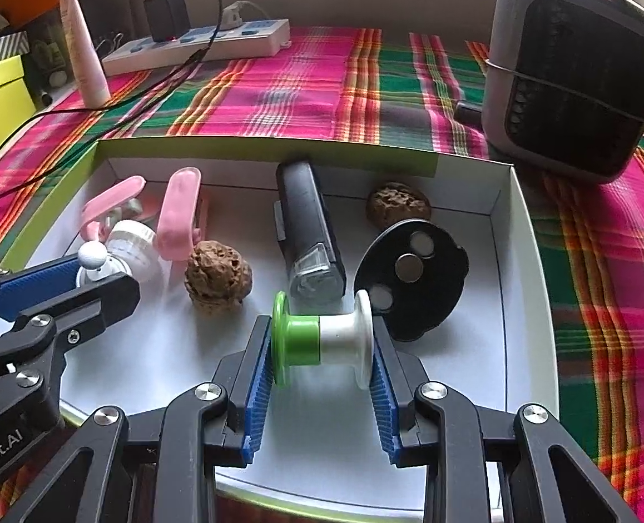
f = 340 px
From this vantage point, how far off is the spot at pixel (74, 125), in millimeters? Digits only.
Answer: 268
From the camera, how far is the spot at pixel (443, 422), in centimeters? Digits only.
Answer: 7.0
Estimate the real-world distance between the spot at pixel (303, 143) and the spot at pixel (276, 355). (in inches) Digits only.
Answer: 3.9
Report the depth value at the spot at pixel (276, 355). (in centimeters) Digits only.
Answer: 10.2
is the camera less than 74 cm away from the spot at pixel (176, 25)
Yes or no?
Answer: Yes.
